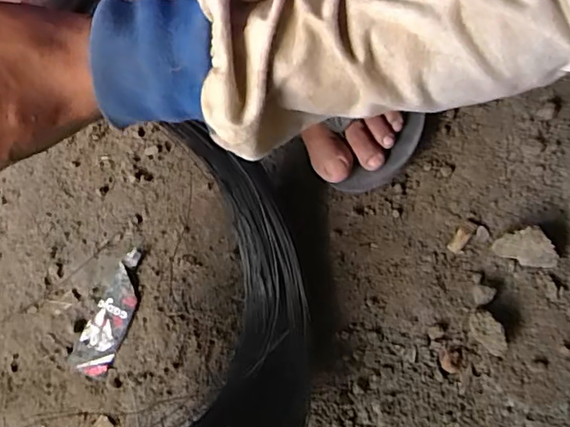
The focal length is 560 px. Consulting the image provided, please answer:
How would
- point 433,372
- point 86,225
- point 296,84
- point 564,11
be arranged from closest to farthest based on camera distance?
1. point 564,11
2. point 296,84
3. point 433,372
4. point 86,225

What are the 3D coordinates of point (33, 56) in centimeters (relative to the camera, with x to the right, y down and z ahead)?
(-11.0, -6.9, 24.5)

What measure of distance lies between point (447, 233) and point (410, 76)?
23.9 cm

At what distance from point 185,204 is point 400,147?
0.617 feet

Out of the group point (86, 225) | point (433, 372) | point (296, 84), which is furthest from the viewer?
point (86, 225)

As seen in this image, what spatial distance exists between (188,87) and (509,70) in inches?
5.61

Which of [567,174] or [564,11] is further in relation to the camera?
[567,174]

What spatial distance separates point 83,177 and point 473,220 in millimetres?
338

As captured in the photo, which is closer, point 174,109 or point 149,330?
point 174,109

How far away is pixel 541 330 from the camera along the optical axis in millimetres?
438

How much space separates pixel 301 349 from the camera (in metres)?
0.421

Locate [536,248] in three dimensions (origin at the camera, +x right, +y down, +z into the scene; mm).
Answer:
(195, 27, 432)

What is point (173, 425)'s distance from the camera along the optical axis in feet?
1.442

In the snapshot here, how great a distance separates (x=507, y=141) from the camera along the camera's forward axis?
18.90 inches

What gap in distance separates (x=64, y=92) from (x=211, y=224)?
23.7cm

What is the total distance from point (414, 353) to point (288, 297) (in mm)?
109

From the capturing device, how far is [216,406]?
440 mm

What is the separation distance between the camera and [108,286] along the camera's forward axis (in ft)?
1.534

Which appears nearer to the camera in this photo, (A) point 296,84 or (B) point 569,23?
(B) point 569,23

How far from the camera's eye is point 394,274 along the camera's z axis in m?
0.460

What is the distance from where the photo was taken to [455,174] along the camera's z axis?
1.559 feet

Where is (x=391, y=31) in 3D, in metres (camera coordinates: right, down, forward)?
(0.046, -0.078, 0.240)

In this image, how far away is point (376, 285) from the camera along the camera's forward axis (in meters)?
0.459
